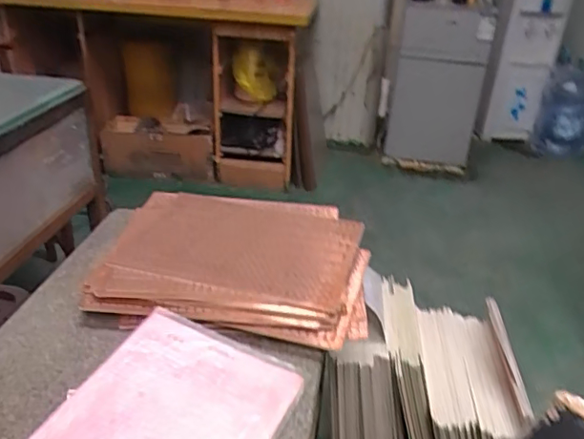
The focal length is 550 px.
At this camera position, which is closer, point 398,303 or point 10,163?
point 10,163

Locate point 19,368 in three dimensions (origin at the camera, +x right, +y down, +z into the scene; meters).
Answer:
(-0.322, 0.177, 0.647)

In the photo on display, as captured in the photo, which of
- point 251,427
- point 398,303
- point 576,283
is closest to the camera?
point 251,427

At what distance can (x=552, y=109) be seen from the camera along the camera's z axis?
257.6cm

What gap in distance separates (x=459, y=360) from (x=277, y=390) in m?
0.666

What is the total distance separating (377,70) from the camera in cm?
225.2

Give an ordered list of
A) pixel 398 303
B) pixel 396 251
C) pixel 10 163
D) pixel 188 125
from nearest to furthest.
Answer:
1. pixel 10 163
2. pixel 398 303
3. pixel 396 251
4. pixel 188 125

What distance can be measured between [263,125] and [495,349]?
3.956ft

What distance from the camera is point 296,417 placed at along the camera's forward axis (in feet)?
1.953

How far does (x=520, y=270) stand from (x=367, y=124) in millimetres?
960

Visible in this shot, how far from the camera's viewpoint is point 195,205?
92.4cm

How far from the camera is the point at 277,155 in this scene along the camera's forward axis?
2106 millimetres

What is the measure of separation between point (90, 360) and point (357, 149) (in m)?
2.041

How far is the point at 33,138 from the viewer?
0.733 m

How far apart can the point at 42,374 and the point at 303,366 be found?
307 mm

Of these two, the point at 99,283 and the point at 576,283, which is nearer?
the point at 99,283

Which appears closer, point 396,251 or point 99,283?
point 99,283

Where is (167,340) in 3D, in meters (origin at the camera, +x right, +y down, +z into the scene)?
(-0.150, 0.145, 0.658)

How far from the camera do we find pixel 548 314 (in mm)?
1535

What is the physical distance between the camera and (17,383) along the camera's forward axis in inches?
24.62

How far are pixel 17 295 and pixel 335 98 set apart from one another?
1.670 metres

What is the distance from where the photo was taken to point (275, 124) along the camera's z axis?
2084 millimetres

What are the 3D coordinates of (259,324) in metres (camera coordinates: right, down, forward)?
(-0.042, 0.134, 0.699)
